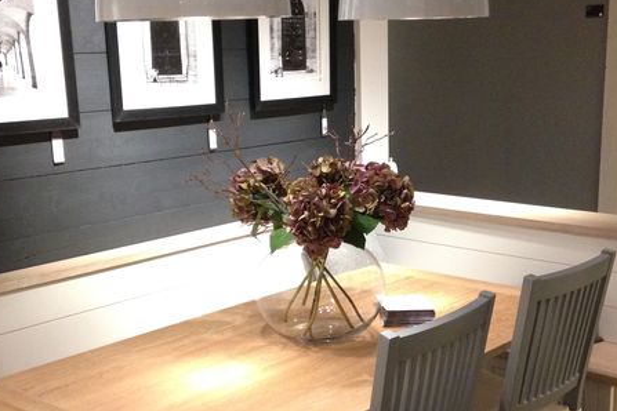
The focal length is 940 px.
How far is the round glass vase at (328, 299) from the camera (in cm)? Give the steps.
Opposite edges: (257, 302), (380, 302)
Actual size ~ 33.0 cm
Size in the image = 380 - 257 = 123 px
Distance from the camera = focal length * actual size / size in the image = 940 * 33.0 / 123 = 252.2 cm
